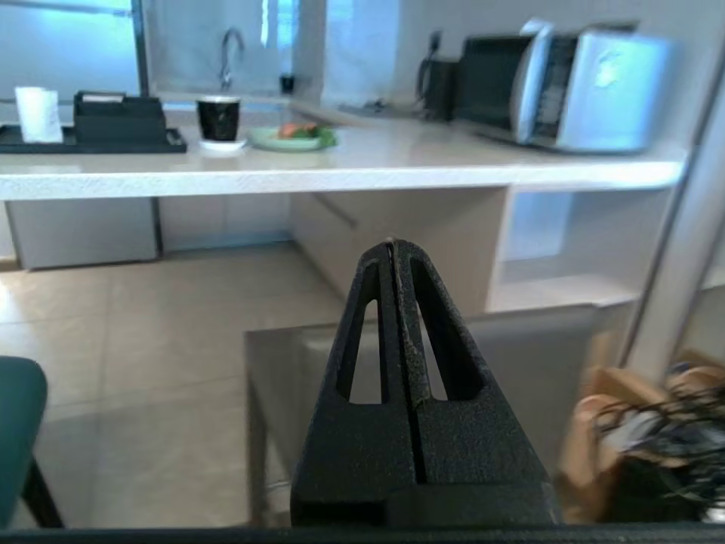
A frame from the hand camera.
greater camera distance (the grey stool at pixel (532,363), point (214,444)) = point (214,444)
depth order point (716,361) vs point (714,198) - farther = point (716,361)
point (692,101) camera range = 129 cm
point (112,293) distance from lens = 217 cm
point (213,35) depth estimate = 280 cm
